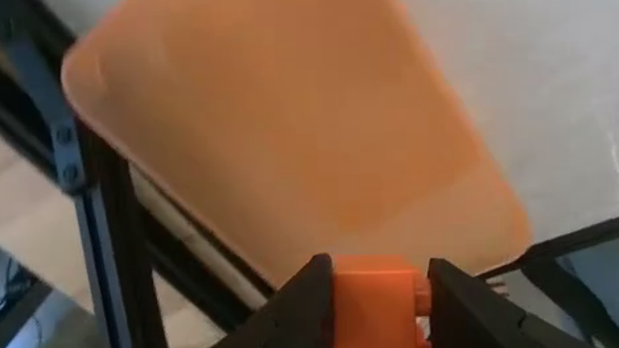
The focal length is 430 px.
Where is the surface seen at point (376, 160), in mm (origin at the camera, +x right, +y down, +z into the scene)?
(40, -8, 254)

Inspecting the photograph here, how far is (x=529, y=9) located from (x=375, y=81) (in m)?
0.079

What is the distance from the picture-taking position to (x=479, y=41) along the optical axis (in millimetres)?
207

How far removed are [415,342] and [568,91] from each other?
0.601ft

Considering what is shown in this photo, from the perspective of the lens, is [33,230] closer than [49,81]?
No

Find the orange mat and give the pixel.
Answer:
(298,116)

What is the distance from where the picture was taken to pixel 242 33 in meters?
0.222

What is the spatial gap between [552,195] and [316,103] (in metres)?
0.155

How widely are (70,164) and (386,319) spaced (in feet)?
0.581

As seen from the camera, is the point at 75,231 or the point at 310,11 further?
the point at 75,231

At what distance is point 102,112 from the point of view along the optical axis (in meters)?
0.193

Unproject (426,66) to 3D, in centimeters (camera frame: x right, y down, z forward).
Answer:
(6.0, -5.5, 21.7)

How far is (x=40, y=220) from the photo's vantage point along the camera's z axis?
1.024ft

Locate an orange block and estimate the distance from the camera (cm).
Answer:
(374,342), 9.1 cm

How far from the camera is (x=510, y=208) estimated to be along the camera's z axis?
26.0 centimetres

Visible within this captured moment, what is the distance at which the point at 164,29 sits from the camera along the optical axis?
8.77 inches

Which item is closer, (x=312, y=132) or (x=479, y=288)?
(x=479, y=288)

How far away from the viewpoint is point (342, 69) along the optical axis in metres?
0.225

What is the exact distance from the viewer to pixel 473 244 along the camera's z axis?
0.919ft
